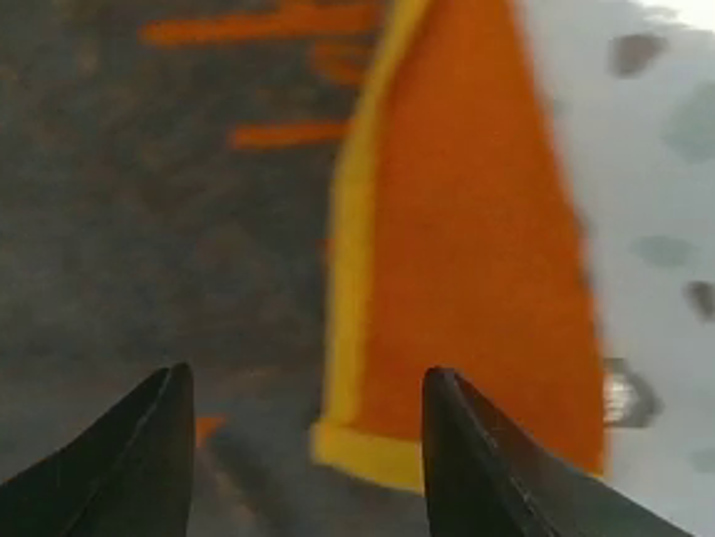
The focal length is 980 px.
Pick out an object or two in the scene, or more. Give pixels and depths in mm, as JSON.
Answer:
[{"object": "towel", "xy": [73, 85], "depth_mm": 204}]

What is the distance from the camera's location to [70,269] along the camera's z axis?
0.708 feet

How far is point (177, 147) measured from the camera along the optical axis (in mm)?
208

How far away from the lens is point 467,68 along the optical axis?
20.2 centimetres

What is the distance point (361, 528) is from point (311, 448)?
0.024 meters

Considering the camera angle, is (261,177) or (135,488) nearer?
(135,488)

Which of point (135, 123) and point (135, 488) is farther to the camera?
point (135, 123)

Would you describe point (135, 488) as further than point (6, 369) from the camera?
No

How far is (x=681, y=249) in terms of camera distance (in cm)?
21.4

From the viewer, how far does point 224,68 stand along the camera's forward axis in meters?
0.203

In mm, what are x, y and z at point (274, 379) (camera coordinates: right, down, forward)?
(-19, 25, 223)

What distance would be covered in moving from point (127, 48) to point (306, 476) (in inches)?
4.11

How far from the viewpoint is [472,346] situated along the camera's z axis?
0.217 metres

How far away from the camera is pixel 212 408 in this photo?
0.224 m

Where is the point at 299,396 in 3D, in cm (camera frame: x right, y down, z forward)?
(-1.4, 2.9, 22.4)

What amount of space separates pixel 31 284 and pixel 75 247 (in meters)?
0.014

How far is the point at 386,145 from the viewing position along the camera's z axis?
20.6cm

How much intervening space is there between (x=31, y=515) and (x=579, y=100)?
0.151 metres
